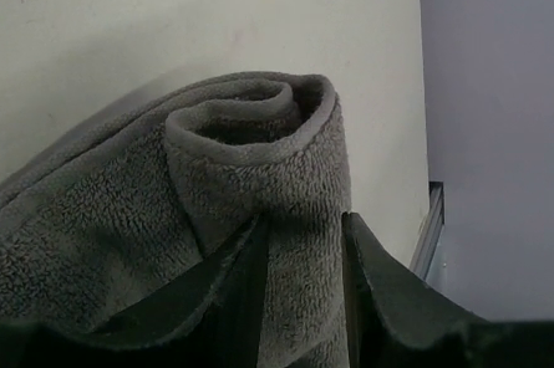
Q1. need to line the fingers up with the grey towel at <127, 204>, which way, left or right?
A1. left

